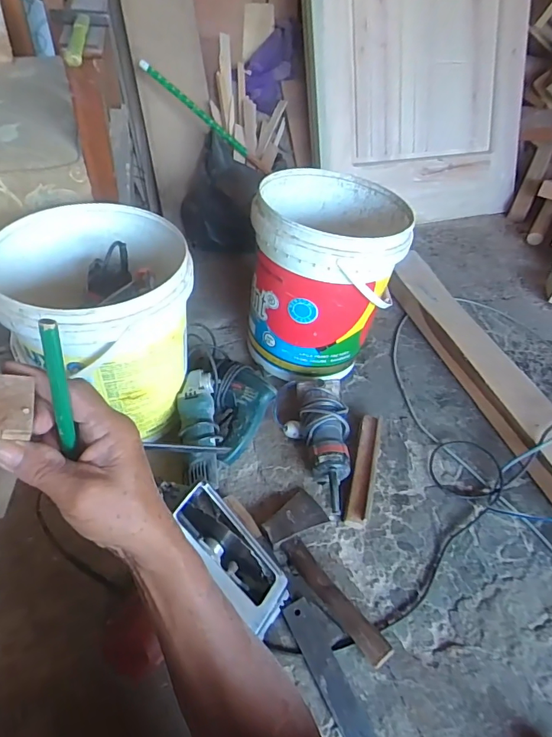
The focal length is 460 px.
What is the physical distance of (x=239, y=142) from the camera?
1.30 m

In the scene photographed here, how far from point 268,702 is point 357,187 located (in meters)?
0.92

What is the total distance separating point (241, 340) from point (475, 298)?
697mm

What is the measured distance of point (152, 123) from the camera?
1.33 meters

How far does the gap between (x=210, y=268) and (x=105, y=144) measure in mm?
543

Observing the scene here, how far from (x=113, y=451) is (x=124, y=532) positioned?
0.183ft

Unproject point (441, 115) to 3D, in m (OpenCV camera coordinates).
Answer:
(0.516, -0.791, 1.433)

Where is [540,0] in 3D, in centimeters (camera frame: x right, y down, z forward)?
(97.1, -135.1, 168.6)

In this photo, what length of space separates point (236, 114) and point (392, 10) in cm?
51.8

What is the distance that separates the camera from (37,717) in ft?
2.02

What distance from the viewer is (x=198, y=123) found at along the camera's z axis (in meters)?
1.34

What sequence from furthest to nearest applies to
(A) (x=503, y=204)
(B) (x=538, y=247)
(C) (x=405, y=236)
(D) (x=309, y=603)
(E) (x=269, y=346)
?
(A) (x=503, y=204) > (B) (x=538, y=247) > (E) (x=269, y=346) > (C) (x=405, y=236) > (D) (x=309, y=603)

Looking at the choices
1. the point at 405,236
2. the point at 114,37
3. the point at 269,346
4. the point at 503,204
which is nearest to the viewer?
the point at 405,236

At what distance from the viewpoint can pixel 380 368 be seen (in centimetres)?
110.2

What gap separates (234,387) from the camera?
3.020 ft

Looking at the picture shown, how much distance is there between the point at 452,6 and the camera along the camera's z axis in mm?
1316

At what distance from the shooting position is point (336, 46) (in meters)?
1.27

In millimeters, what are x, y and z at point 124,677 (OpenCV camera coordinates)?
(-211, 432, 642)

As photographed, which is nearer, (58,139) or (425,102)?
(58,139)

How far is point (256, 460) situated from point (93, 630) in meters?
0.39

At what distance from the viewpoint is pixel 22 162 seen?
80.1 cm

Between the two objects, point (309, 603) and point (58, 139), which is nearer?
point (309, 603)

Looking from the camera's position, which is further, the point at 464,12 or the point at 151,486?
the point at 464,12
